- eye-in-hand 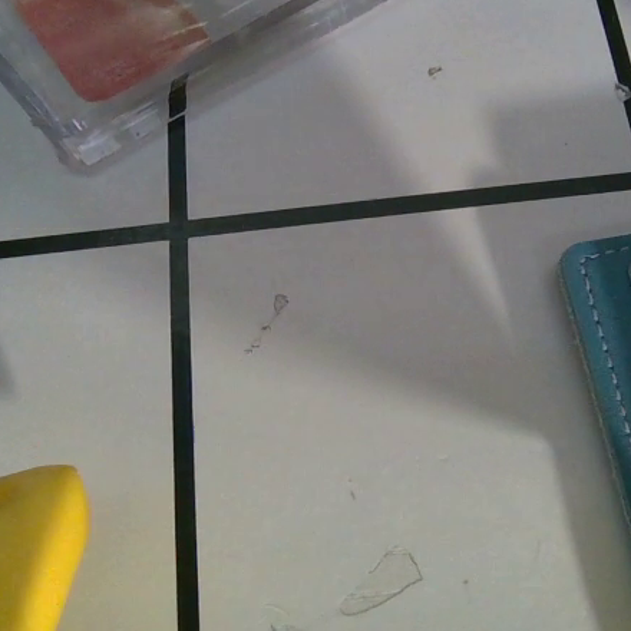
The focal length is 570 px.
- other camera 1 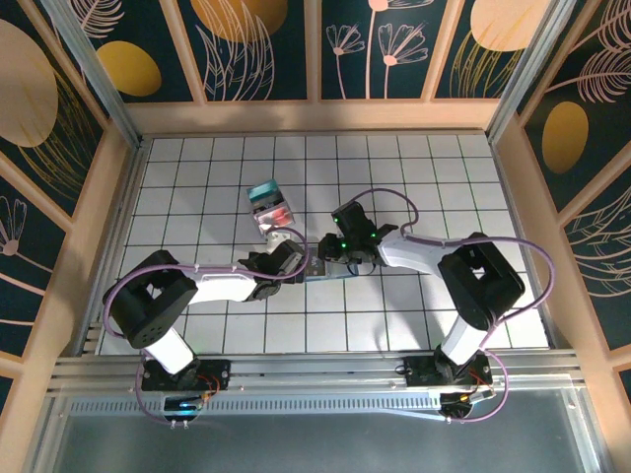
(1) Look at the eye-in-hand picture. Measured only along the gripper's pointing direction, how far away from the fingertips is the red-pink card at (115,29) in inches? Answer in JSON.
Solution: {"estimate_in": 2.0}
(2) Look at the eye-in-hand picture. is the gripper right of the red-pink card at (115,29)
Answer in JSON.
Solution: {"estimate": true}
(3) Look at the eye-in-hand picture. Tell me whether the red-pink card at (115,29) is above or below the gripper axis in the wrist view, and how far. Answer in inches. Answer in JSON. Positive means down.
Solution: {"down_in": -2.7}
